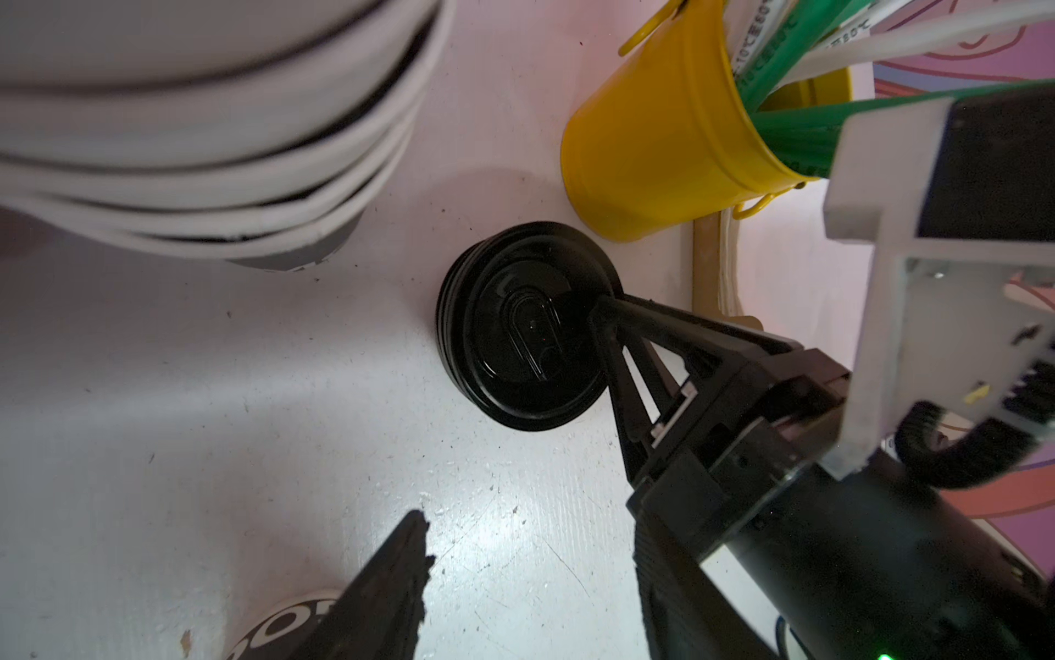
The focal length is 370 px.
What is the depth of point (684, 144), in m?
0.164
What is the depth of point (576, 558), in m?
0.232
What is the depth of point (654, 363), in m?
0.170
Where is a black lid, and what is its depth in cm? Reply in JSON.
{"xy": [525, 282], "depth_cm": 17.9}
